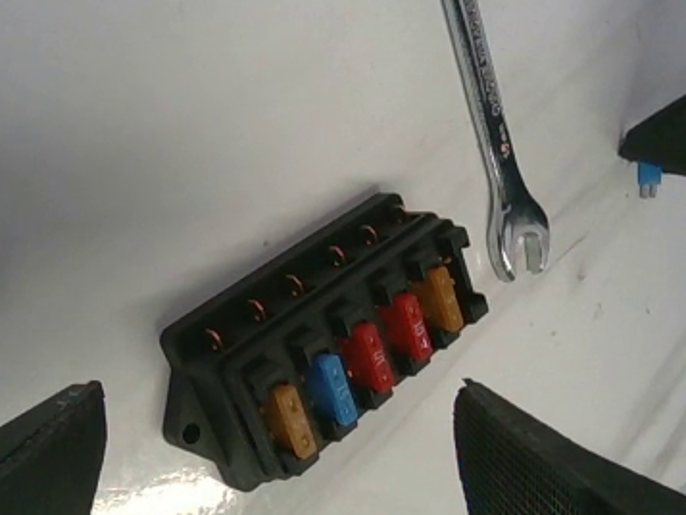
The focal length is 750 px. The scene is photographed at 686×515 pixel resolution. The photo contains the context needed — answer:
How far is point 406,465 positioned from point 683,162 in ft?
0.59

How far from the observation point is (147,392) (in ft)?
0.64

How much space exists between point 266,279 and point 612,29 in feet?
0.74

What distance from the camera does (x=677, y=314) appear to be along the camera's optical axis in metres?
0.41

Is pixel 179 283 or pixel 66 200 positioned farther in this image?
pixel 179 283

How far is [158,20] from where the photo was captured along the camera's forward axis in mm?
195

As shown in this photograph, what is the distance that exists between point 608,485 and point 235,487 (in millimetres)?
135

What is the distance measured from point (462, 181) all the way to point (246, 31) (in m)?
0.10

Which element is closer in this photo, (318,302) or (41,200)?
(41,200)

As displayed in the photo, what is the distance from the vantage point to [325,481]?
23.8cm

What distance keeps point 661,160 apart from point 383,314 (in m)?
0.19

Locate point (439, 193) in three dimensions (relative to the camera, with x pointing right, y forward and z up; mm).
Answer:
(33, 272, 22)

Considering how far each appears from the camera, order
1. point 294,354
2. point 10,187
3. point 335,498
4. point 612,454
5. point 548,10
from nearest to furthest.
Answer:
point 10,187, point 294,354, point 335,498, point 548,10, point 612,454

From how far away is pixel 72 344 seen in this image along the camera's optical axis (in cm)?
17.9

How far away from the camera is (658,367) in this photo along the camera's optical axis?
39.4 cm

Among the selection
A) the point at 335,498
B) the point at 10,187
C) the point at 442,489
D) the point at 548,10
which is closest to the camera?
the point at 10,187

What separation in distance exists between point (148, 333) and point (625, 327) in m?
0.26

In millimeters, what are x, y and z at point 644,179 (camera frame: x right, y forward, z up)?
(141, 370, 36)

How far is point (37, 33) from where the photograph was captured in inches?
6.81

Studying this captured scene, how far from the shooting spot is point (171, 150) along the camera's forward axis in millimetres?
198

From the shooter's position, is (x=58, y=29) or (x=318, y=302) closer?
(x=58, y=29)

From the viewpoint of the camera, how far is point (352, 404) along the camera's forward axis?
0.19 m

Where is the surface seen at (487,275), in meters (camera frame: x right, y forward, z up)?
(0.054, 0.293, -0.007)
